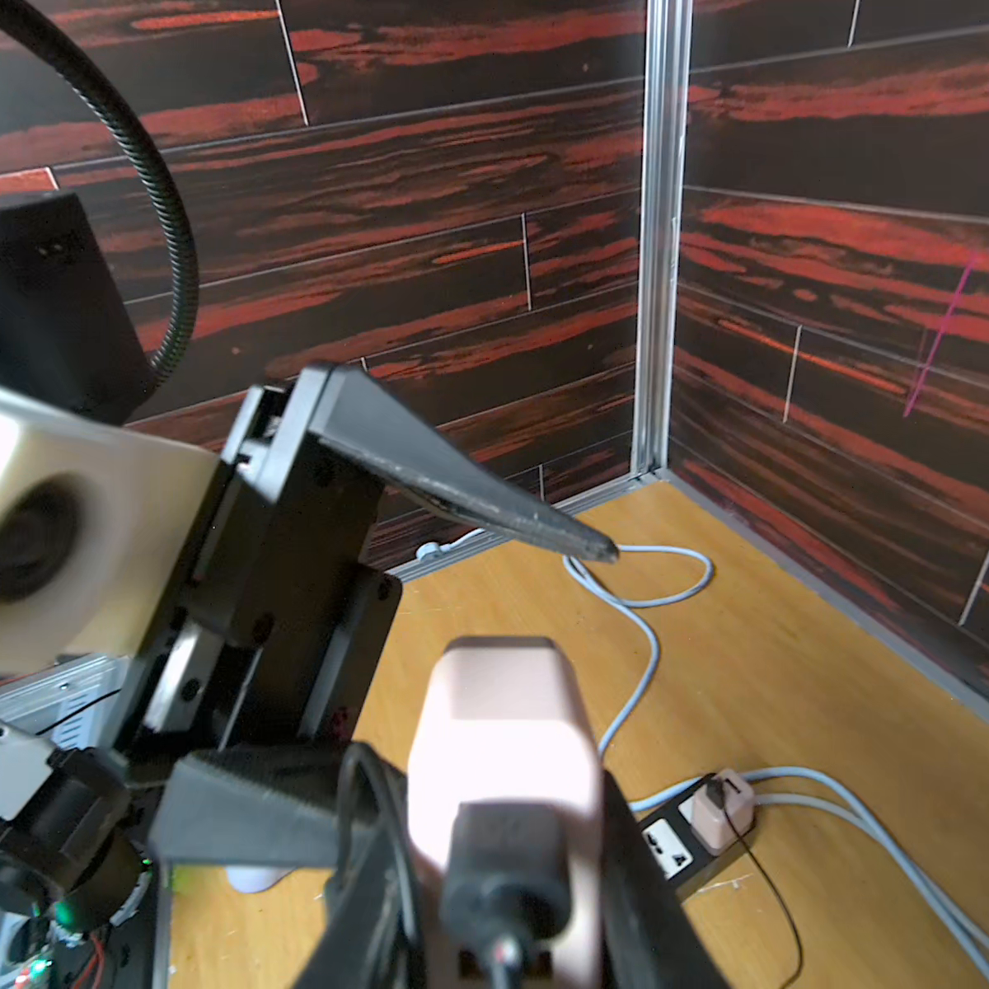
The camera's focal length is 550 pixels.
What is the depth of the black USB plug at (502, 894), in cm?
5.9
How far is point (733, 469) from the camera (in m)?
0.759
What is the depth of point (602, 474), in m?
0.915
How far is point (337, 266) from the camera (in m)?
0.610
